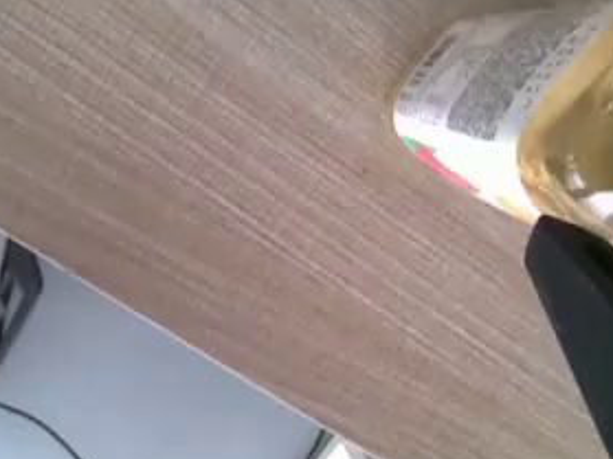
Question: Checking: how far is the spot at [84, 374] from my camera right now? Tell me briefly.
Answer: The depth of the spot at [84, 374] is 1066 millimeters.

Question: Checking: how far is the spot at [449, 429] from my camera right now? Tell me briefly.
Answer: The depth of the spot at [449, 429] is 368 millimeters.

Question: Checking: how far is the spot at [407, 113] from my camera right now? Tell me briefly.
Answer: The depth of the spot at [407, 113] is 305 millimeters.

